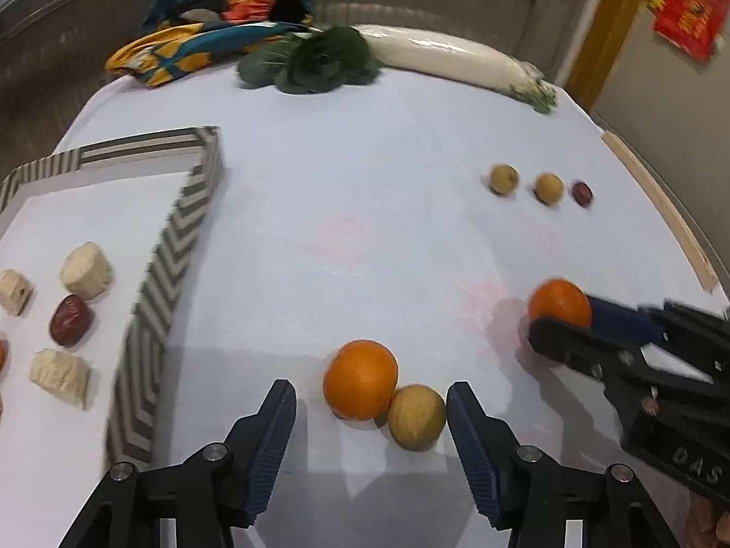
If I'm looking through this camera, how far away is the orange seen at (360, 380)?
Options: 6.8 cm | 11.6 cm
11.6 cm

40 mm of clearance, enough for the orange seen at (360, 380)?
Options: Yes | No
Yes

